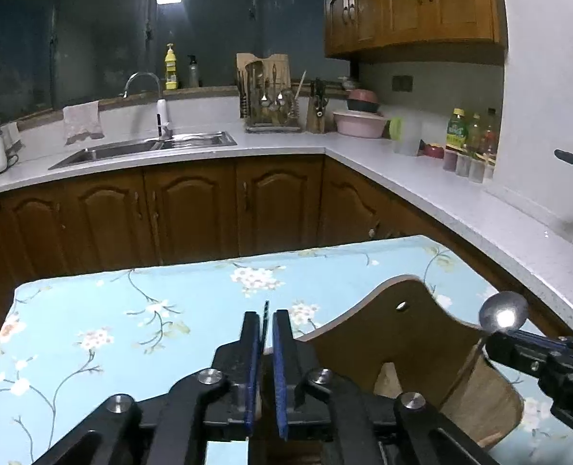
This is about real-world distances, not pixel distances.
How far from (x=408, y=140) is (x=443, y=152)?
18.9 centimetres

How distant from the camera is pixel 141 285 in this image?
0.393 m

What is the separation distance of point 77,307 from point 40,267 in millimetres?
1047

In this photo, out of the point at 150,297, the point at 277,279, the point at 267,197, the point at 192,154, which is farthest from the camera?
the point at 267,197

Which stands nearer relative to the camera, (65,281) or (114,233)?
(65,281)

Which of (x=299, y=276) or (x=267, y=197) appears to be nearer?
(x=299, y=276)

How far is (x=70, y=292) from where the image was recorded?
357 millimetres

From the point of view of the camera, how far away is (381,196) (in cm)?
82.4

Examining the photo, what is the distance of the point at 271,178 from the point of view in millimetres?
1161

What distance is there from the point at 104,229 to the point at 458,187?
49.91 inches

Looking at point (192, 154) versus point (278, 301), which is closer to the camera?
point (278, 301)

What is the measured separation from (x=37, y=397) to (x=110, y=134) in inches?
59.96

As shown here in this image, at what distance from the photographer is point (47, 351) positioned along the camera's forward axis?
10.03 inches

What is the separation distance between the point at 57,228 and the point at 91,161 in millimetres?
322

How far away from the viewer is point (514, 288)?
15.88 inches

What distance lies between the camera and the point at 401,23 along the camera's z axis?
2.919 ft

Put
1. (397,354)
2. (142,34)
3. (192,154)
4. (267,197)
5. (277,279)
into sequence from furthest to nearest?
1. (142,34)
2. (267,197)
3. (192,154)
4. (277,279)
5. (397,354)

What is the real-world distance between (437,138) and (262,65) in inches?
35.02

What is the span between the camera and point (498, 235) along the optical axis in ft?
1.600

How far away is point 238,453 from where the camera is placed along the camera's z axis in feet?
0.647

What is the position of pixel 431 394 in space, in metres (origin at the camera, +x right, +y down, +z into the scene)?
(0.098, 0.105, 0.158)

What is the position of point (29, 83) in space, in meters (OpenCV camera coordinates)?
(-1.561, -0.963, 1.146)

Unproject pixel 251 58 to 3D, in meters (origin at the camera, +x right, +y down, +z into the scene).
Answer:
(-0.158, -0.882, 1.313)
